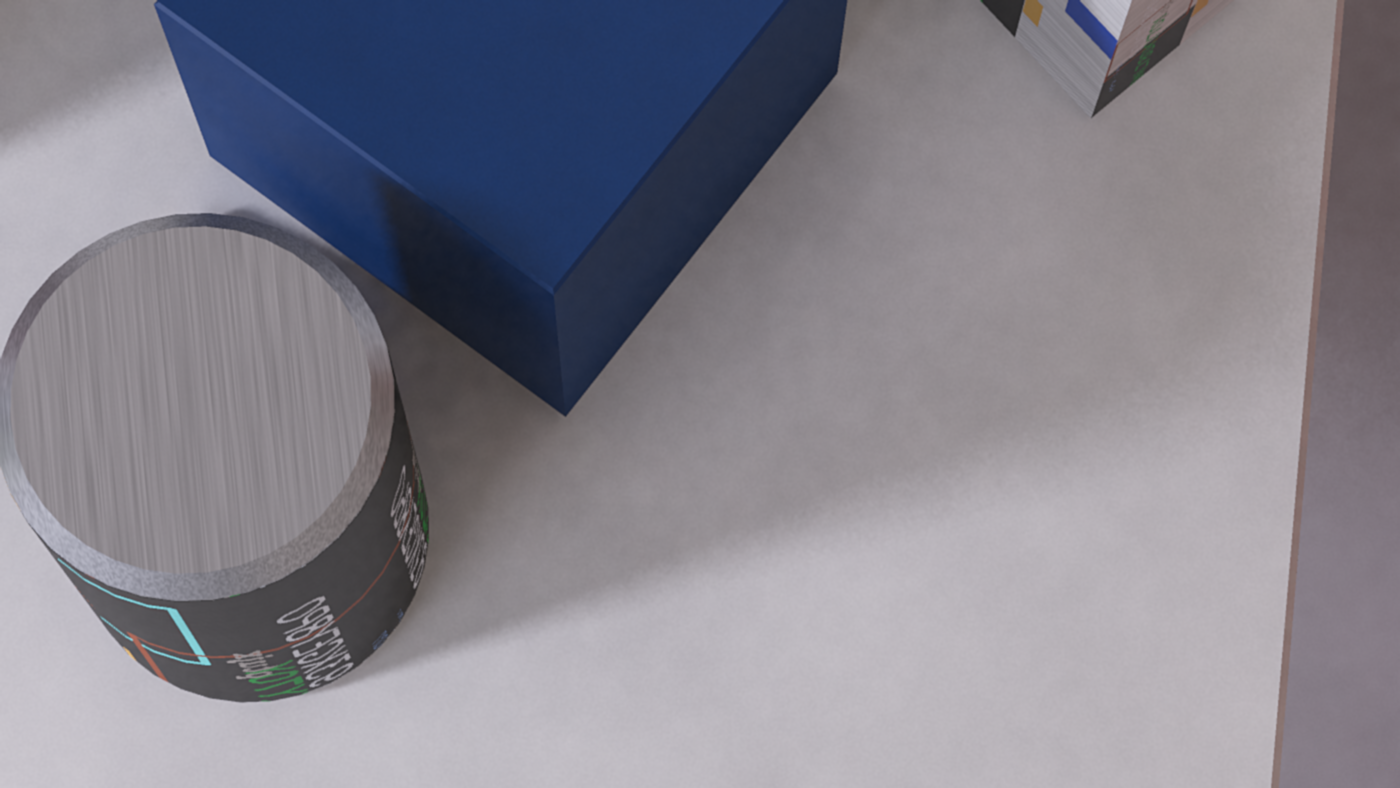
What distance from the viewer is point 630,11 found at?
2.255 feet

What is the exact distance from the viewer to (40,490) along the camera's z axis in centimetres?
64.0

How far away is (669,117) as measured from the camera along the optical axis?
68.1 cm

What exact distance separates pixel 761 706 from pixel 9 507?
166 mm

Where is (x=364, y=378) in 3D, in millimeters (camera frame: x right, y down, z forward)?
(-62, -3, 647)

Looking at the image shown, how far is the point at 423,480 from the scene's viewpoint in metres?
0.76

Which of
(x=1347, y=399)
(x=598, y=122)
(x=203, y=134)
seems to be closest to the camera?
(x=598, y=122)

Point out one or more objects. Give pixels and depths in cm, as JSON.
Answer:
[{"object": "can", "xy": [217, 454], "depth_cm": 64.2}]

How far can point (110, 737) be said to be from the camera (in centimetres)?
73.9

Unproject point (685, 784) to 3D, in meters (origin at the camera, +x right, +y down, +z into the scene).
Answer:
(-0.003, 0.082, 0.738)

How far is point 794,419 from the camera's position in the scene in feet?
2.49

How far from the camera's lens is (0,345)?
762mm

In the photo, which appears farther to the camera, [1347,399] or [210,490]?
[1347,399]

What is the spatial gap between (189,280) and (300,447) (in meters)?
0.04

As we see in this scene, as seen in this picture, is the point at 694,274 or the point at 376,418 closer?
the point at 376,418

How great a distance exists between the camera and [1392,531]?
1423 millimetres

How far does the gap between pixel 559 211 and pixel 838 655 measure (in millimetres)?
127

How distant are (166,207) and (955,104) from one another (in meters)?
0.17
